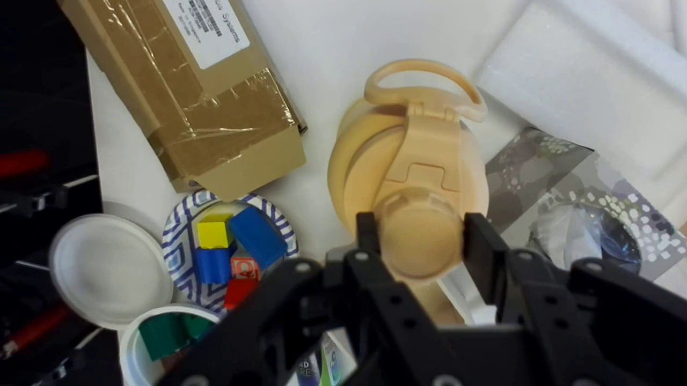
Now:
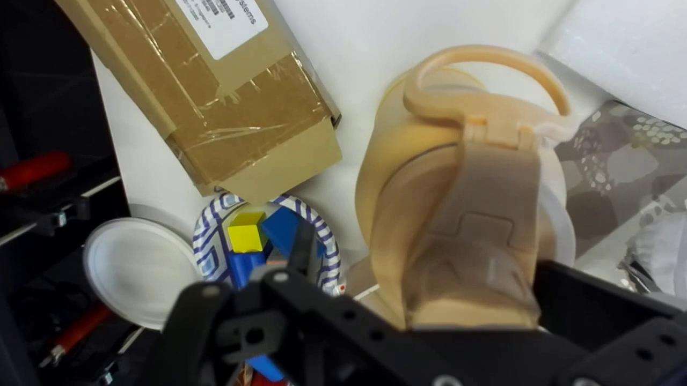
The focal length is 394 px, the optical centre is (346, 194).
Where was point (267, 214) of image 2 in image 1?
[235, 213]
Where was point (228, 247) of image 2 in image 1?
[195, 245]
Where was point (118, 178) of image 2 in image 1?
[95, 176]
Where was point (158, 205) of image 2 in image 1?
[132, 203]
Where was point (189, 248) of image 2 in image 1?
[157, 245]
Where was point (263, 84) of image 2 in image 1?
[241, 93]
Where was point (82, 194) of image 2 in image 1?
[63, 184]
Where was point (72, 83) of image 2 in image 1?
[46, 102]
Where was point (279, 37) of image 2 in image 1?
[258, 55]
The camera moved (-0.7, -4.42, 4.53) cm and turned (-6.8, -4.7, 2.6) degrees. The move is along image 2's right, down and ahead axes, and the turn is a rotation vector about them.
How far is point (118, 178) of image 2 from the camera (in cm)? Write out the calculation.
In image 1: (95, 176)
Lens distortion: small
Corrected for the turn = (95, 176) rotated by (6.8, 4.7, -2.6) degrees = (134, 141)
Shift in y = 141 - 178 = -37 px
Pixels from centre = 141 - 194 = -53 px
Depth = (focal length · move down - pixels from centre · move ahead) / shift = (394 · (-4.42) - (-53) · 4.53) / (-37) = (-1741.48 - (-240.09)) / (-37) = -1501.39 / (-37) = 40.6 cm
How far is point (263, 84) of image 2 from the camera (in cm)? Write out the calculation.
In image 1: (241, 93)
Lens distortion: small
Corrected for the turn = (241, 93) rotated by (6.8, 4.7, -2.6) degrees = (266, 48)
Shift in y = 48 - 84 = -36 px
Pixels from centre = 48 - 194 = -146 px
Depth = (focal length · move down - pixels from centre · move ahead) / shift = (394 · (-4.42) - (-146) · 4.53) / (-36) = (-1741.48 - (-661.38)) / (-36) = -1080.1 / (-36) = 30.0 cm
